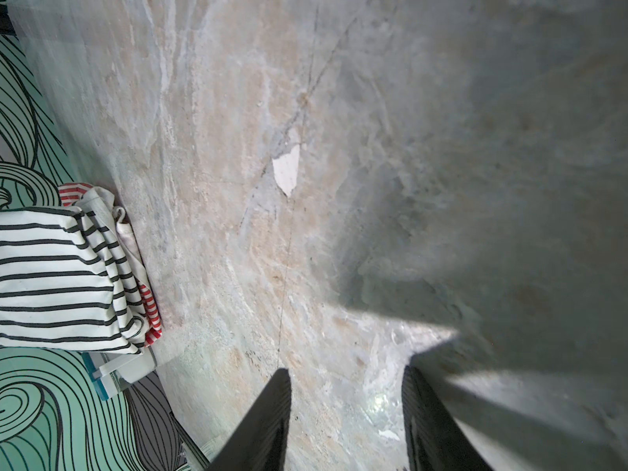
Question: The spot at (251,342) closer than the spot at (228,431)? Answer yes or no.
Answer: Yes.

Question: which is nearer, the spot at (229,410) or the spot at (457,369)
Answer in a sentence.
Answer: The spot at (457,369) sits closer.

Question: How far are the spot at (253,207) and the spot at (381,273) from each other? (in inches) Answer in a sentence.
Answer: My estimate is 2.8 in.

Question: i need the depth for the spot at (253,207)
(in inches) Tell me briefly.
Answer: About 5.2 in from the camera.

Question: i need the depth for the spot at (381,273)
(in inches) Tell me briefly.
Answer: Close to 3.4 in.

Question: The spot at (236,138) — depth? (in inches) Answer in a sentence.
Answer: It's about 4.9 in away.

